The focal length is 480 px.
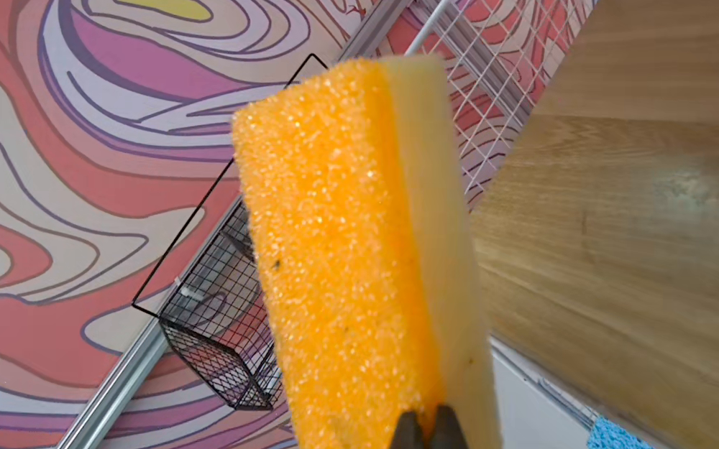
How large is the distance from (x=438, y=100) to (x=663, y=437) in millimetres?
102

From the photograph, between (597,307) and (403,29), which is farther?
(403,29)

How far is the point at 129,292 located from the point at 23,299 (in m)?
0.10

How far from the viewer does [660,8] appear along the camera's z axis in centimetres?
19.5

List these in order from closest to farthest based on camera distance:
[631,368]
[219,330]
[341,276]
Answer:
[341,276]
[631,368]
[219,330]

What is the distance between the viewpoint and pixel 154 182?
24.29 inches

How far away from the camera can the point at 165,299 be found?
0.65 metres

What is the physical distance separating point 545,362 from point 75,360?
2.002 feet

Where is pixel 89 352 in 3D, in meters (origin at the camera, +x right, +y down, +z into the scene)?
(-0.307, 0.133, 0.630)

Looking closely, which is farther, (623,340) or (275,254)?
(623,340)

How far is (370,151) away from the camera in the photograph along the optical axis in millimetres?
87

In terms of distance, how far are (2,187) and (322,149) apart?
1.928ft

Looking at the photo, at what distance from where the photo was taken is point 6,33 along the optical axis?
0.53 m

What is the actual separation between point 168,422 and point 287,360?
2.093 feet

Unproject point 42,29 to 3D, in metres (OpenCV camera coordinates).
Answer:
(-0.331, -0.197, 0.538)

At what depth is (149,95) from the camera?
59.3 cm

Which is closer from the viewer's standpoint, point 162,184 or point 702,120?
point 702,120

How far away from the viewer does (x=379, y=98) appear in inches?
3.34

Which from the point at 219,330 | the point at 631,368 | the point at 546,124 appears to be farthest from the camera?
the point at 219,330

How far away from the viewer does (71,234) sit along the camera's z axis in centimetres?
59.3

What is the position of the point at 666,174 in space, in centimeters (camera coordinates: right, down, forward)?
(10.7, -1.6, 15.4)

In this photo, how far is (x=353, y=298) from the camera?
98 millimetres

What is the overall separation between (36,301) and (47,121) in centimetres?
18.6
